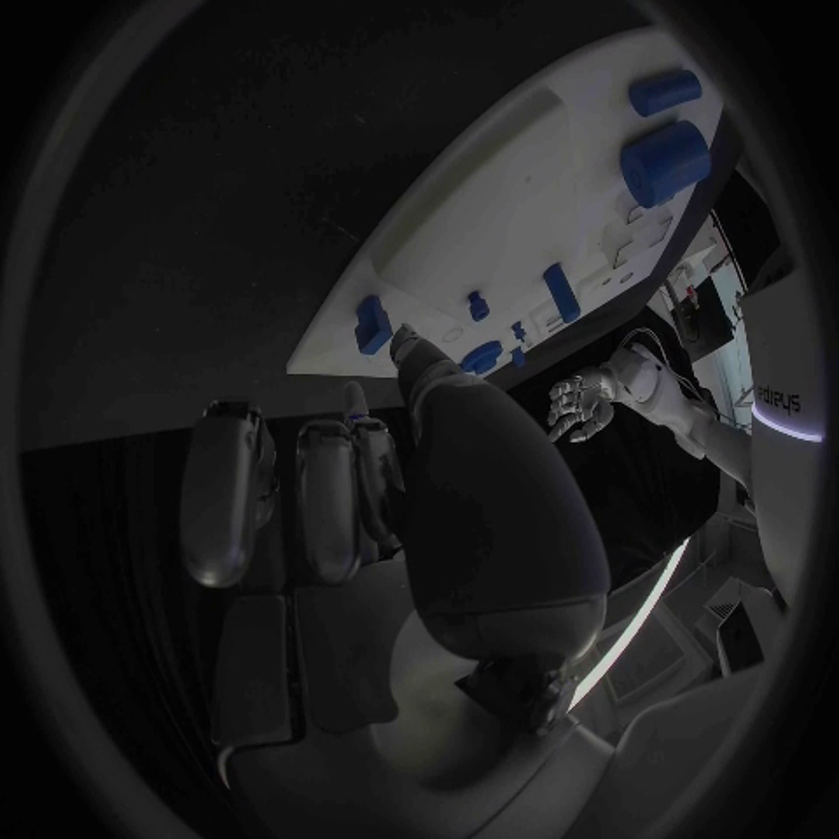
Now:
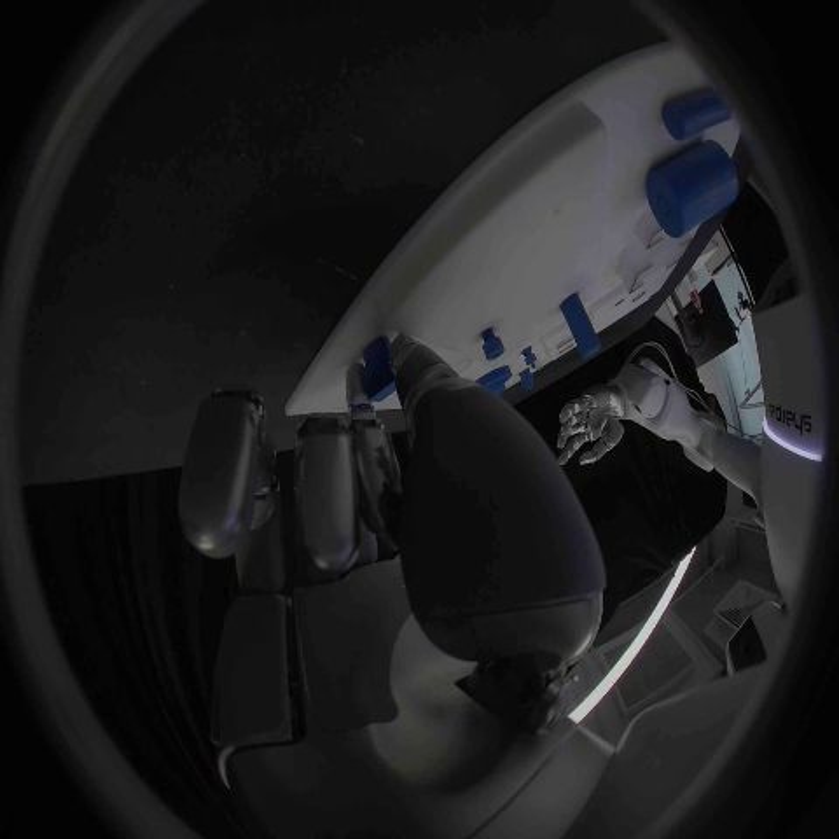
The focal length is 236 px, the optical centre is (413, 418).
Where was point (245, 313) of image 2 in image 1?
[254, 270]
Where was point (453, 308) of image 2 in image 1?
[440, 269]
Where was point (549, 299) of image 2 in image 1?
[532, 269]
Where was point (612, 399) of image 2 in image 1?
[603, 381]
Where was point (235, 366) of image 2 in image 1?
[240, 322]
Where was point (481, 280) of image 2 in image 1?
[464, 243]
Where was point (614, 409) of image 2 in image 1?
[605, 391]
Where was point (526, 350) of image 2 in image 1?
[516, 325]
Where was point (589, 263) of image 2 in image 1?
[569, 234]
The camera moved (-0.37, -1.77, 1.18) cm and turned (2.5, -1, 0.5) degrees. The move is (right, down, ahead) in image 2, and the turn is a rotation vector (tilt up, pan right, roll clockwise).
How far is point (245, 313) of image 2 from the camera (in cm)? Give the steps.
Match in image 1: (254, 270)
Lens distortion: too large to triangulate
Depth by eye ~ 8.8 cm
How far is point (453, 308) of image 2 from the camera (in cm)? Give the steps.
Match in image 1: (440, 269)
Lens distortion: too large to triangulate
Depth by eye ~ 11.4 cm
